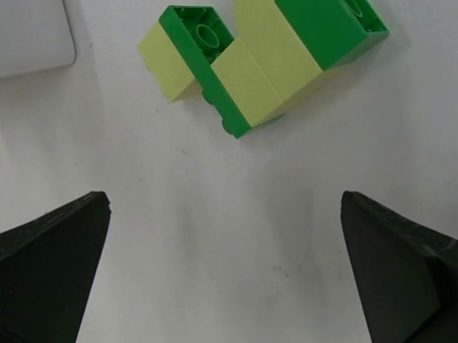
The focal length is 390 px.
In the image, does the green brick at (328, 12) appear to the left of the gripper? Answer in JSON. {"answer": false}
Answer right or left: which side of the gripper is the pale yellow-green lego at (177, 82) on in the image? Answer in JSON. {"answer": "left"}
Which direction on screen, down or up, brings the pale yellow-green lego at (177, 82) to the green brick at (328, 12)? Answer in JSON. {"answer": "up"}
